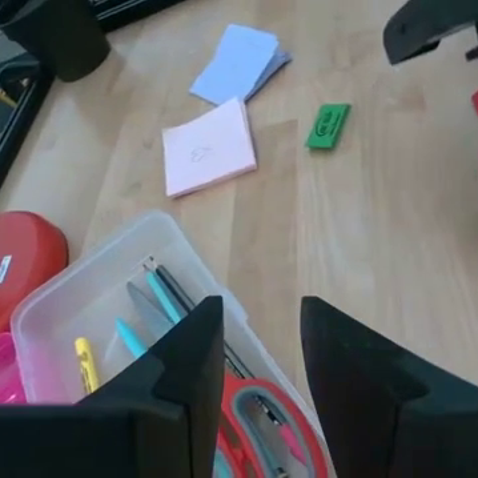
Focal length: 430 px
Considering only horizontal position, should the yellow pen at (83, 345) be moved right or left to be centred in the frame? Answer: Right
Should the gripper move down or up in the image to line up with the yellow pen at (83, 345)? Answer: Down
